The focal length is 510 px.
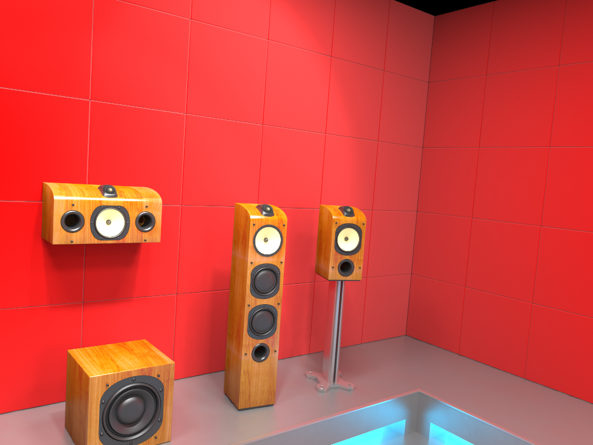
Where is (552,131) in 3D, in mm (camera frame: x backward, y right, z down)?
(-3208, 1597, -570)

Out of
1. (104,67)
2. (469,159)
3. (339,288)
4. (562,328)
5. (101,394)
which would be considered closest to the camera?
(101,394)

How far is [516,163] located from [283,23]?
1.76m

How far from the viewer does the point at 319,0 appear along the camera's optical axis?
10.7 feet

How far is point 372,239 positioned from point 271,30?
5.30 feet

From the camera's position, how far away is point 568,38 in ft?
10.3

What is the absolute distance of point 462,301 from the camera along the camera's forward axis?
3.71 m

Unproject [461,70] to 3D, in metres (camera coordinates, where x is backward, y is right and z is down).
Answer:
(-3.73, 1.20, -1.11)

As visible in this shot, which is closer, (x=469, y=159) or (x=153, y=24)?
(x=153, y=24)

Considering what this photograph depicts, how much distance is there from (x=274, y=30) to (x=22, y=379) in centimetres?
231

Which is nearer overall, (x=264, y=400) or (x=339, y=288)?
(x=264, y=400)

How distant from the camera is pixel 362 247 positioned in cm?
291

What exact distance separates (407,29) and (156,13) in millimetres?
1932

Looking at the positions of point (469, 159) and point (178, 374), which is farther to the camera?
point (469, 159)

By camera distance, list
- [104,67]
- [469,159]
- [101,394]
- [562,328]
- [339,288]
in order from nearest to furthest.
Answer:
[101,394], [104,67], [339,288], [562,328], [469,159]

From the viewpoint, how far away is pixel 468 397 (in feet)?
9.77

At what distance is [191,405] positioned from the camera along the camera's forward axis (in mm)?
2633

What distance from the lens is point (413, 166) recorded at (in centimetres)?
397

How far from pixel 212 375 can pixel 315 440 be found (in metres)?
0.78

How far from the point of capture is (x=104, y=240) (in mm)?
2375

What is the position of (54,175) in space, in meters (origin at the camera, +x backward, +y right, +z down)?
(-2.43, -1.15, -0.22)

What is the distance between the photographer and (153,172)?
2.72m

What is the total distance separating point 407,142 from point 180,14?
194cm
